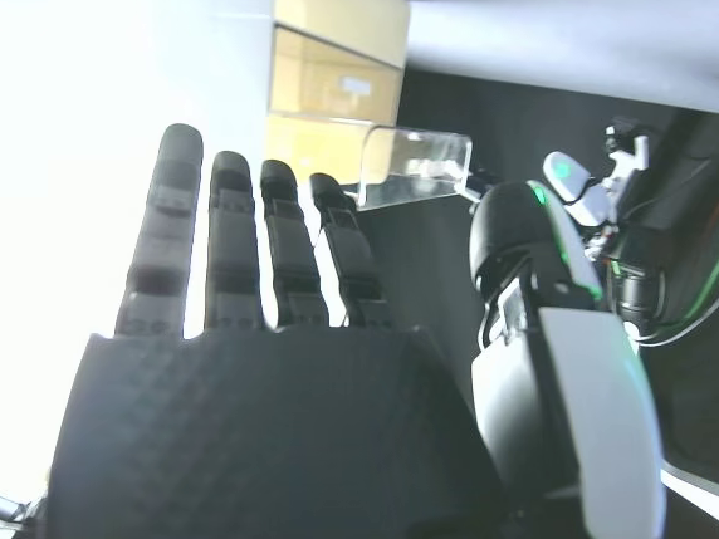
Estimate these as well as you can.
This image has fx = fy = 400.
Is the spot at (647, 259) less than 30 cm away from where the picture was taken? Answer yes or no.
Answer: no
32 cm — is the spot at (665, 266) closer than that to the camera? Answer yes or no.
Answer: no
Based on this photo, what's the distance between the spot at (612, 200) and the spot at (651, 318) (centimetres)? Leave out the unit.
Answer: 17.3
